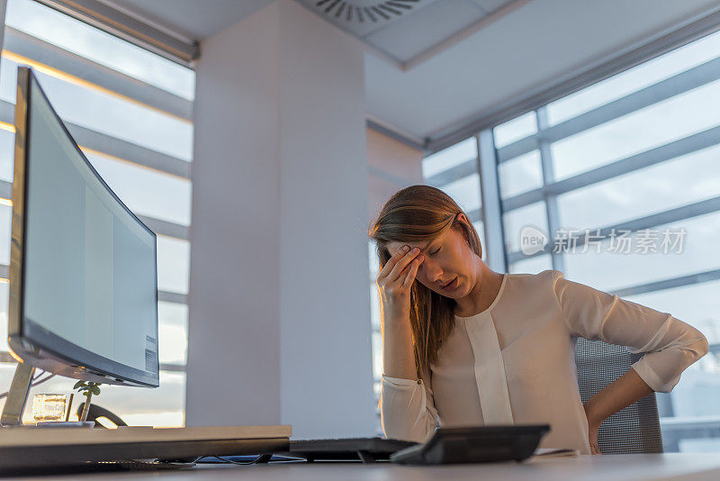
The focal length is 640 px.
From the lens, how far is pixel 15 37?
8.51 ft

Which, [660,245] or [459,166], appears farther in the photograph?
[459,166]

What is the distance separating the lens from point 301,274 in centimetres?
271

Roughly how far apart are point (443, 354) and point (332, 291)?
53.6 inches

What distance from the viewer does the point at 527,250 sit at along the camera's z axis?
3881 millimetres

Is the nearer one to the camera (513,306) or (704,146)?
(513,306)

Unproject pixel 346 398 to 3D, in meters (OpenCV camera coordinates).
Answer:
(-0.06, 0.68, 2.75)

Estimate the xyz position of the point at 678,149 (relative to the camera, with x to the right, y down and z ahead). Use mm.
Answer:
(1663, -473, 3342)

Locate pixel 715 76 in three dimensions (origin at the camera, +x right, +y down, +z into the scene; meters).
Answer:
(1.81, -0.84, 3.26)

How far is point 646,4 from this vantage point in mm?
3084

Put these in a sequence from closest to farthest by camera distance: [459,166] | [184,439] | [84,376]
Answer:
[184,439]
[84,376]
[459,166]

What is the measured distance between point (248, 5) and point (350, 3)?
1.55ft

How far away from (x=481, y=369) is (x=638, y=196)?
243 centimetres

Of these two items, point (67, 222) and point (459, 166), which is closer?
point (67, 222)

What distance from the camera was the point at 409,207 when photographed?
1.38 metres

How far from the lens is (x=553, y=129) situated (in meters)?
3.84

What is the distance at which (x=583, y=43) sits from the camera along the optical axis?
3389 millimetres

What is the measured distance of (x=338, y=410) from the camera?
8.87ft

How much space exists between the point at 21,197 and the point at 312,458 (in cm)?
48

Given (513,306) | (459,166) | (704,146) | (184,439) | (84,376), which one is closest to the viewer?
(184,439)

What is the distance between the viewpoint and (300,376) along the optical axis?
8.48 ft

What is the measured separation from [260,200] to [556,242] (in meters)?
1.86

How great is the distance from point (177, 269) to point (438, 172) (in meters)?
2.07
